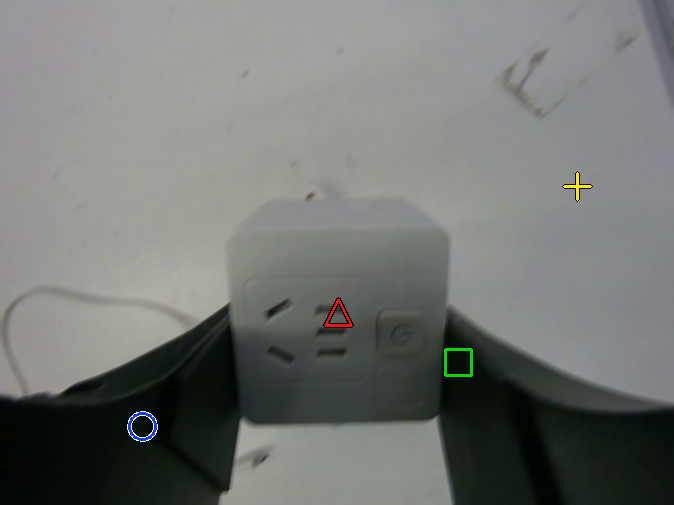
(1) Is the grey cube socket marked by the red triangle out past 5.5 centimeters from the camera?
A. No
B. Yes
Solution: B
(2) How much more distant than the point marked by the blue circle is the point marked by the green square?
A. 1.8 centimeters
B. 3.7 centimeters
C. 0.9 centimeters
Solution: B
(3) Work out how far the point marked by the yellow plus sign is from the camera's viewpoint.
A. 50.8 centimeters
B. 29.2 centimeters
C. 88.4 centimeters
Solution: B
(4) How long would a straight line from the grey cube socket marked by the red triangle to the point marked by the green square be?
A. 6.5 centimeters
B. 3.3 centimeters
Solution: B
